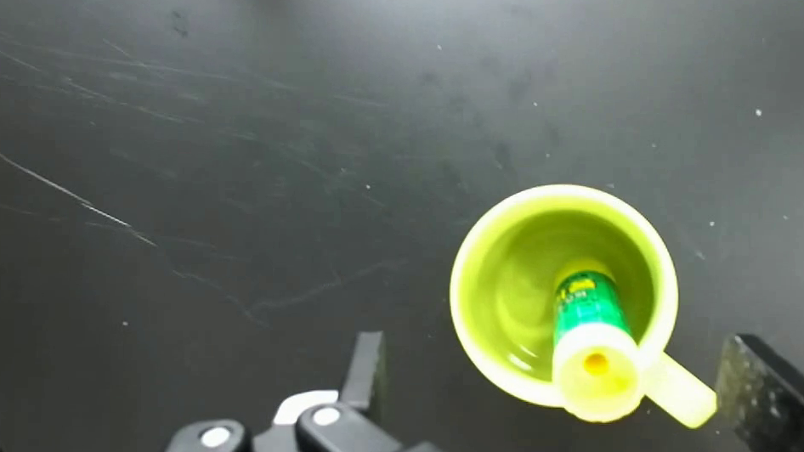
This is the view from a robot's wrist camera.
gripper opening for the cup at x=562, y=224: 84 mm
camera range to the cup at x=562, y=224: 287 mm
